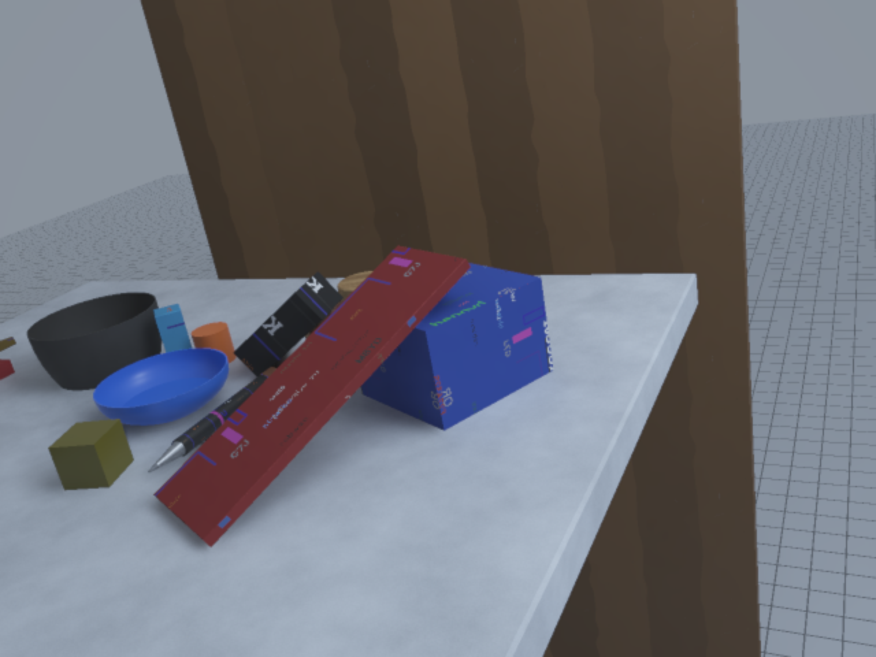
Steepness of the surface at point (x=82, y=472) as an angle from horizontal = 90°
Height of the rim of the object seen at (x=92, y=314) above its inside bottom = 0.044 m
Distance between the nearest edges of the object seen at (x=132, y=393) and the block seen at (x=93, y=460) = 0.026 m
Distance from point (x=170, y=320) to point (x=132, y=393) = 0.069 m
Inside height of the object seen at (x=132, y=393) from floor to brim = 0.020 m
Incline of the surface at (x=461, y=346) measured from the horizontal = 90°
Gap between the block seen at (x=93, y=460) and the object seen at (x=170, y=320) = 0.140 m
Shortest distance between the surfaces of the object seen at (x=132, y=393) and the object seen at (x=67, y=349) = 0.035 m
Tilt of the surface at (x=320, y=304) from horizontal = 55°
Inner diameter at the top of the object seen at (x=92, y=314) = 0.104 m
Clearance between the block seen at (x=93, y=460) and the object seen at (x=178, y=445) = 0.026 m
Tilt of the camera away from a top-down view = 69°
